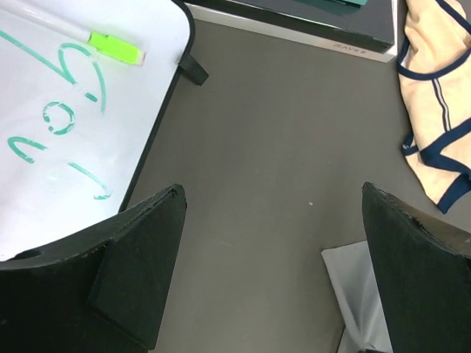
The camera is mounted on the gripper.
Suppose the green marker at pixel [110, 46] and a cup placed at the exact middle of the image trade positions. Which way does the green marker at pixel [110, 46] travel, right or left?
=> Right.
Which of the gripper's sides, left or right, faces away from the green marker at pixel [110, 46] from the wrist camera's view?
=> Right.
